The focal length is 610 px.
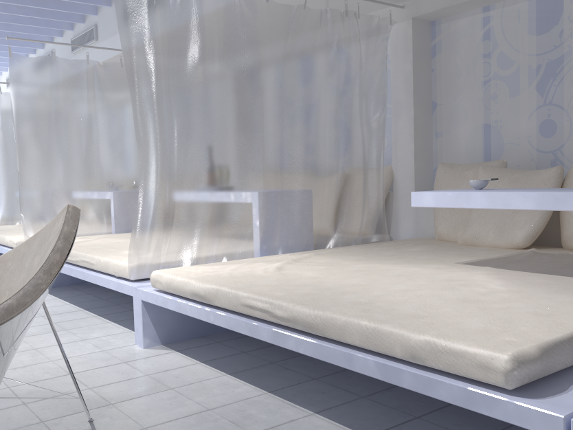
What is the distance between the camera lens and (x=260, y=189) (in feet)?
11.3

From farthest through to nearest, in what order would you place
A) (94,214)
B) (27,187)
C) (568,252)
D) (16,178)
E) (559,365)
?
(16,178) → (94,214) → (27,187) → (568,252) → (559,365)

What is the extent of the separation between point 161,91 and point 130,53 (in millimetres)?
239

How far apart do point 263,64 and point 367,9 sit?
129 centimetres

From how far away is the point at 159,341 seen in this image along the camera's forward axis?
3068mm

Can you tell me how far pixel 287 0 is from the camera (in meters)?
4.04

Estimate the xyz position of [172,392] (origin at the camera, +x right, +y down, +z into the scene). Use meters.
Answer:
(-0.45, 0.70, 2.38)

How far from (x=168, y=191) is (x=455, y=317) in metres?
1.79

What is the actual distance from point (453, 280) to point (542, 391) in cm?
89

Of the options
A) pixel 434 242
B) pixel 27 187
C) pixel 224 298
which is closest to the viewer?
pixel 224 298

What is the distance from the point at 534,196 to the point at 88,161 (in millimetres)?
3894

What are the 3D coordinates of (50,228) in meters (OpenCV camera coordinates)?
(-0.81, 0.05, 2.07)

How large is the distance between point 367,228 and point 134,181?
2300mm

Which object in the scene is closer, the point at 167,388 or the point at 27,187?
the point at 167,388

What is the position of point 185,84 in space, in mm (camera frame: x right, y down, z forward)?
(-527, -681, 3185)

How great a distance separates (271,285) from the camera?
2.43m

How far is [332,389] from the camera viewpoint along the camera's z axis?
2.37m

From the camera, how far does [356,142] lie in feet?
12.8

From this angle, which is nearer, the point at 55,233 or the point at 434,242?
the point at 55,233

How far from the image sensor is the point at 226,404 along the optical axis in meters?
2.24

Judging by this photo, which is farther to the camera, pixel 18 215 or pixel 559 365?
pixel 18 215

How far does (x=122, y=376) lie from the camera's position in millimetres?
2591

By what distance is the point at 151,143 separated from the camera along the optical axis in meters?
3.08
